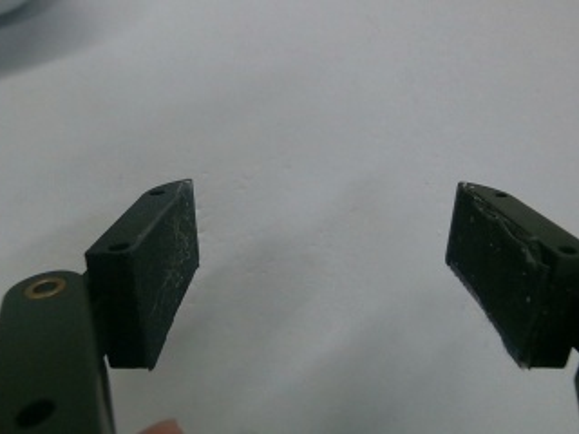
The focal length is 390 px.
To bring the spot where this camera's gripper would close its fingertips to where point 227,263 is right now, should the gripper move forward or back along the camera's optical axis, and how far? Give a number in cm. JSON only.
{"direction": "forward", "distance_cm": 2.6}

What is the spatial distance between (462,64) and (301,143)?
3.69 inches

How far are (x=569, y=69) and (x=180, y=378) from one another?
0.23m

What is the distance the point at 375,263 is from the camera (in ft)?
0.46

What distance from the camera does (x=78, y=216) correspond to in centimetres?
13.5

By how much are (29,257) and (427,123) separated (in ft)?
0.52

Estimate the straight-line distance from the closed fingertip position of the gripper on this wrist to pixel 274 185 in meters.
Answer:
0.04

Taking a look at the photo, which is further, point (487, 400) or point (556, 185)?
point (556, 185)

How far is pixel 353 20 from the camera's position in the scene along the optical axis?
7.42 inches

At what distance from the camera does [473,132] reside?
16.8 centimetres

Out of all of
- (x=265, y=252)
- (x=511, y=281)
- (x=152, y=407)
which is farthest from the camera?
(x=265, y=252)

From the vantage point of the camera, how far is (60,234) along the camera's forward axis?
5.18 inches

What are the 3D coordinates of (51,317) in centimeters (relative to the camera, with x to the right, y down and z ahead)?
(-3.9, 1.6, 6.4)

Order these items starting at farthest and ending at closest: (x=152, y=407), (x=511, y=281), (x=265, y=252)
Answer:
1. (x=265, y=252)
2. (x=152, y=407)
3. (x=511, y=281)

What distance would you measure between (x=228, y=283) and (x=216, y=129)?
62 mm

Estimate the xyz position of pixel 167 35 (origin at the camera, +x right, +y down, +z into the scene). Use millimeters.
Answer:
(-53, -80, 172)

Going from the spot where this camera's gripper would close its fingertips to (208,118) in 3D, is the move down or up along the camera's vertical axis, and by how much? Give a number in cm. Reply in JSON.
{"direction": "up", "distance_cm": 3.5}

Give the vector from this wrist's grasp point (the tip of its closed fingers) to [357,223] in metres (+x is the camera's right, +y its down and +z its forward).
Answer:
(0.018, 0.007, 0.037)

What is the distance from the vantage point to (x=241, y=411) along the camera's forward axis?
115 millimetres

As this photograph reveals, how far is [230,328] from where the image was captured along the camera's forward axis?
12.5cm

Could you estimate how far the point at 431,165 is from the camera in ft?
0.52

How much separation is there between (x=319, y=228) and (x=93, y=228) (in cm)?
7.7

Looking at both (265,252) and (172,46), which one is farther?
(172,46)

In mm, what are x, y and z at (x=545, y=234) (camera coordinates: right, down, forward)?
(51, 3, 77)

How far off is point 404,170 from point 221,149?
0.07m

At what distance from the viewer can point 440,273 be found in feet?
0.46

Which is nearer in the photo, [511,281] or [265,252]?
[511,281]
